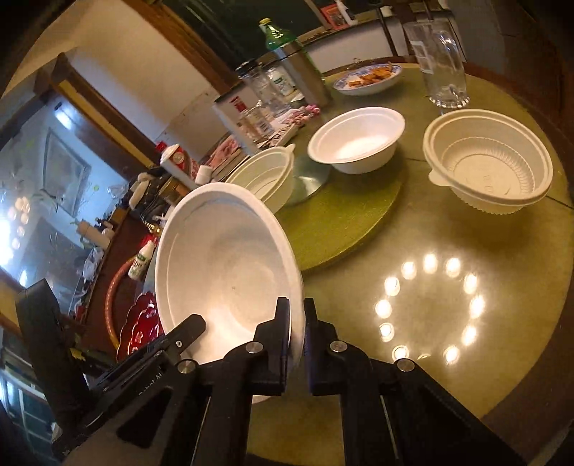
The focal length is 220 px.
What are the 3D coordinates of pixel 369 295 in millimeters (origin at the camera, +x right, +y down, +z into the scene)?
(80, 51, 216)

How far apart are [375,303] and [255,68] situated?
2.113 ft

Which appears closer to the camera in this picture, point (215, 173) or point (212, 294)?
point (212, 294)

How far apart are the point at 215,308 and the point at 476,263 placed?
25.6 cm

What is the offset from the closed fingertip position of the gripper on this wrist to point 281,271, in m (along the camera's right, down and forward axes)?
(-0.009, -0.018, 0.027)

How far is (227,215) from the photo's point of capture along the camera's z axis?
159 mm

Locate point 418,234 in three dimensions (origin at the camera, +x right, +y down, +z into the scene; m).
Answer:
(0.139, -0.012, 0.217)

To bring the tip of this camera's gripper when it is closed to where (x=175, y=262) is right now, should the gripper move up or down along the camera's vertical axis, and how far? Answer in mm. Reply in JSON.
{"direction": "up", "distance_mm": 22}

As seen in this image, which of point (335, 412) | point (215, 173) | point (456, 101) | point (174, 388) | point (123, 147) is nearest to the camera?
point (174, 388)

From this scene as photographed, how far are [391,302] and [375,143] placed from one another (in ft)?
0.722

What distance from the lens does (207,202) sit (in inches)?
5.96

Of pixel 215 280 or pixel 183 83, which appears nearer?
pixel 215 280

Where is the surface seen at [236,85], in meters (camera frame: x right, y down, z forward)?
(-0.425, -1.205, 1.289)

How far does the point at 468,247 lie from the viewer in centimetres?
17.6

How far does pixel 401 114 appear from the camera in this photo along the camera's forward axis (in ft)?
1.073

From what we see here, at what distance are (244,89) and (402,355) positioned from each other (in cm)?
179.3

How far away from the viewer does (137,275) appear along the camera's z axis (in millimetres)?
588

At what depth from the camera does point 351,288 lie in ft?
0.762

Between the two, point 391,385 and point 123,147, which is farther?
point 123,147

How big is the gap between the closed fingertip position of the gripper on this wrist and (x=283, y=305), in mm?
22

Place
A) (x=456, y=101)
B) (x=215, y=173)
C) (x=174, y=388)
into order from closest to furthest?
1. (x=174, y=388)
2. (x=456, y=101)
3. (x=215, y=173)

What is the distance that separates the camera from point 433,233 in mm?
207

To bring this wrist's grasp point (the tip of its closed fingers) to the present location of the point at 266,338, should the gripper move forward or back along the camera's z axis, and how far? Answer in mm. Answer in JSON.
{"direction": "back", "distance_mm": 42}

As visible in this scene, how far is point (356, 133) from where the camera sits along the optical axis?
29.0 cm

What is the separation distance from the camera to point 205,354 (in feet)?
0.538

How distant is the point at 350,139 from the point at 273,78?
2.220 ft

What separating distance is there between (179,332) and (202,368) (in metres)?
0.099
